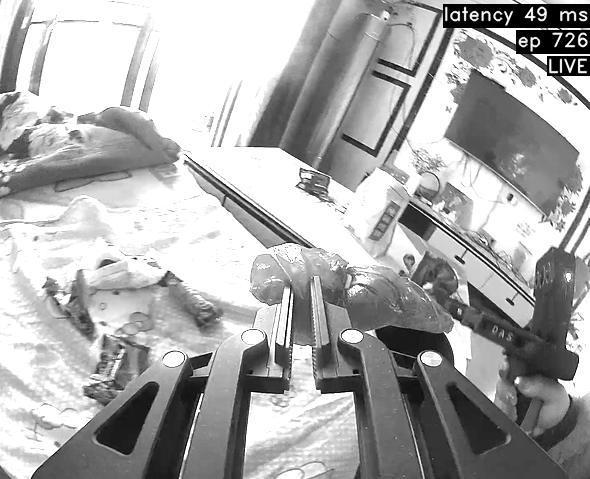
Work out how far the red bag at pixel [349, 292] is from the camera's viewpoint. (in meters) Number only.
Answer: 0.14
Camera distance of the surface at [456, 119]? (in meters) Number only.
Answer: 1.68
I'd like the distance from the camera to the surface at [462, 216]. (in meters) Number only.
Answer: 1.90
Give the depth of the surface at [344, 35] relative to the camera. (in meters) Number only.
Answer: 1.70
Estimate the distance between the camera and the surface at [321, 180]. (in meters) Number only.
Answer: 1.10
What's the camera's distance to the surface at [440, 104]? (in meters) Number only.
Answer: 1.77
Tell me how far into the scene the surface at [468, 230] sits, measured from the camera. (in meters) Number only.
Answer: 1.87
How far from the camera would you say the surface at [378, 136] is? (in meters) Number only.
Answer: 2.20
